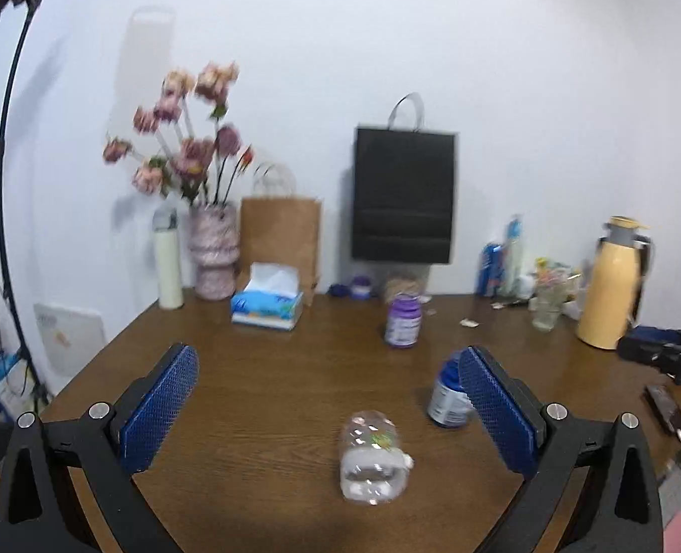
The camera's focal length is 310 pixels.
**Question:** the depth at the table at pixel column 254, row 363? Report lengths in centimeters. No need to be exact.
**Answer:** ~49 cm.

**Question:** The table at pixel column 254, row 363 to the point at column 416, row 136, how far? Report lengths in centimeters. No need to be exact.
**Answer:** ~60 cm.

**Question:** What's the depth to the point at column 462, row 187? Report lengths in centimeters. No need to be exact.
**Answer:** ~83 cm.

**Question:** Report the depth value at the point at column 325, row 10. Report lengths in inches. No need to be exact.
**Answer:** ~25 in.

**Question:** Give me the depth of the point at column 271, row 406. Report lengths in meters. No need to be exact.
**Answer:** ~0.39 m.

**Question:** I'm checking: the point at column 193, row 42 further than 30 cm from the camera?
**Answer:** Yes.

